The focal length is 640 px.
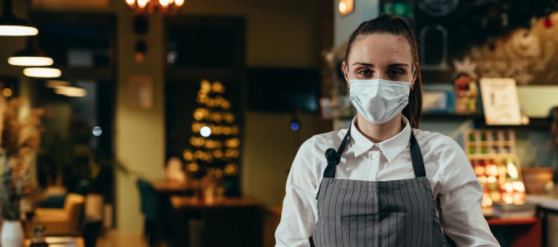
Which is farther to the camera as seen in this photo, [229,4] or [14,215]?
[229,4]

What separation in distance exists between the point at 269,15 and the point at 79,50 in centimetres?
307

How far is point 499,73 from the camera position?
5434 mm

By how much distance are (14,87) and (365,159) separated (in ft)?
31.0

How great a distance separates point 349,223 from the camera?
147cm

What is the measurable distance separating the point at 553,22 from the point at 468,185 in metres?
4.65

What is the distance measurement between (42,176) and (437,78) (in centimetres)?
723

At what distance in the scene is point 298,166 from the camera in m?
1.58

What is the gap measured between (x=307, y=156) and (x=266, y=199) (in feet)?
29.1

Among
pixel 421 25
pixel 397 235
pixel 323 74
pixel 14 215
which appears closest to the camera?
pixel 397 235

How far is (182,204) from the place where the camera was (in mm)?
7520

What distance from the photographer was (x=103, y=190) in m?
10.4

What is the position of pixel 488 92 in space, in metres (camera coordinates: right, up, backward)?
(1.73, 0.26, -5.27)

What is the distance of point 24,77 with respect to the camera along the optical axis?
995 cm

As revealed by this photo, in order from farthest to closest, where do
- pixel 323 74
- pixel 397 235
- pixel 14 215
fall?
pixel 323 74 > pixel 14 215 > pixel 397 235

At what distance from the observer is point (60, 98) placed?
34.1 feet

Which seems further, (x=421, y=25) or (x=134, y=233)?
(x=134, y=233)

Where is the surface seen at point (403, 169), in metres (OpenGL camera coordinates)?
(0.30, -0.11, -1.54)

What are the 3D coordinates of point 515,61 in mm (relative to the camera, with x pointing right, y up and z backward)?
(2027, 533, -5473)

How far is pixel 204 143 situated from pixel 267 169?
1193 mm

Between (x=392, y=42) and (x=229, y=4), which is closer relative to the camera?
(x=392, y=42)

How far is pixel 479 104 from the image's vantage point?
5.40 m

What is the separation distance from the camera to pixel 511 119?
5.26 metres
